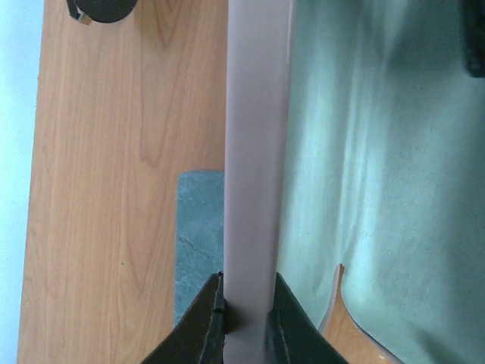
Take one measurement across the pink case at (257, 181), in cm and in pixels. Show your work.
Actual size: about 1.2 cm
Endpoints: (225, 181), (282, 182)
Apparent size = sqrt((282 - 225)^2 + (182 - 181)^2) = 57 px
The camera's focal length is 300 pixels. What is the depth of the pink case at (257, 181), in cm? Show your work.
Distance = focal length * actual size / apparent size = 300 * 1.2 / 57 = 6.3 cm
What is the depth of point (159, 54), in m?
0.227
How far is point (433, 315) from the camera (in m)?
0.128
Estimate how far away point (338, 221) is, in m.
0.147
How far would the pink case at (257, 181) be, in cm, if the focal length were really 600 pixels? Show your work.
Distance = focal length * actual size / apparent size = 600 * 1.2 / 57 = 12.6 cm
